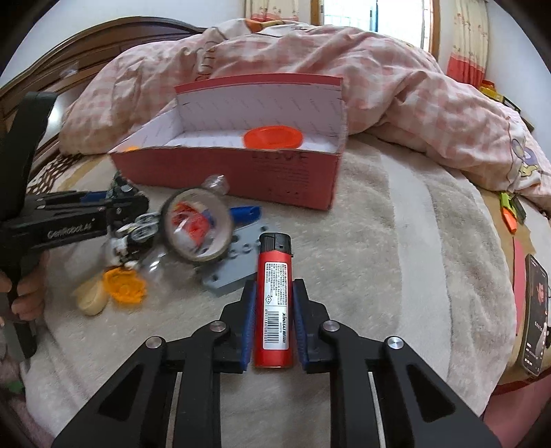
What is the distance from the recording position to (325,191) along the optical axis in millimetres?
159

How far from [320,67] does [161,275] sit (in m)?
0.318

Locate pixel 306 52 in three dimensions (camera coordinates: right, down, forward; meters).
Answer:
(0.046, -0.265, 0.229)

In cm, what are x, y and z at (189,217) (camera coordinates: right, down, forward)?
(-5.2, -0.8, 12.1)

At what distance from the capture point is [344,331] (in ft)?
0.233

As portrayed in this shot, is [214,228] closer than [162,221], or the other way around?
[162,221]

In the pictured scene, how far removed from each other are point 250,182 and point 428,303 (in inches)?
6.56

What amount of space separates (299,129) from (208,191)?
0.716 ft

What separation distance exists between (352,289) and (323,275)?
2.1cm

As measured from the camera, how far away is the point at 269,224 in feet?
0.543

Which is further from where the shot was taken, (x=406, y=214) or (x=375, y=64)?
(x=375, y=64)

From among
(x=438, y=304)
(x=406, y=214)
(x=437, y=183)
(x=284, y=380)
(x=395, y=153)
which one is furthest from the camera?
(x=395, y=153)

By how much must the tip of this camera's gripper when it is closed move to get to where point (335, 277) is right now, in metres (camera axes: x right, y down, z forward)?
(0.038, -0.006, 0.002)

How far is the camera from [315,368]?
0.063 metres

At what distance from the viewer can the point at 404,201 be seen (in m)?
0.178

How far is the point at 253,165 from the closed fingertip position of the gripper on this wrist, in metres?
0.095

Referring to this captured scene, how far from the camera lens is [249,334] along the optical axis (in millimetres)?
77

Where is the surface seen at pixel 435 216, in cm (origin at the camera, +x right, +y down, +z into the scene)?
(15.4, -1.5, 16.2)

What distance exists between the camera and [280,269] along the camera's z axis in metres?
0.111

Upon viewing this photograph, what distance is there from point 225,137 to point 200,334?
0.938 ft

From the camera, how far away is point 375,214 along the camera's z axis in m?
0.169

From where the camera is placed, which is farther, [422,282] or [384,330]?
[422,282]

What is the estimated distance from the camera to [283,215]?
0.173 m

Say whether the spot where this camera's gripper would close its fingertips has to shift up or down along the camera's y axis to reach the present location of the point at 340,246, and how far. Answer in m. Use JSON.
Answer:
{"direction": "up", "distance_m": 0.026}

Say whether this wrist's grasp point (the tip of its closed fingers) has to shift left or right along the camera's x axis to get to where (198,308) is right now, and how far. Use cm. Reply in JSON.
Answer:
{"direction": "left", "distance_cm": 4.9}

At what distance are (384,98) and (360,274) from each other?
0.236m

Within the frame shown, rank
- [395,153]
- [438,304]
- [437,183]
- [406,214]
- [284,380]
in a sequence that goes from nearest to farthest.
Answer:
[284,380] → [438,304] → [406,214] → [437,183] → [395,153]
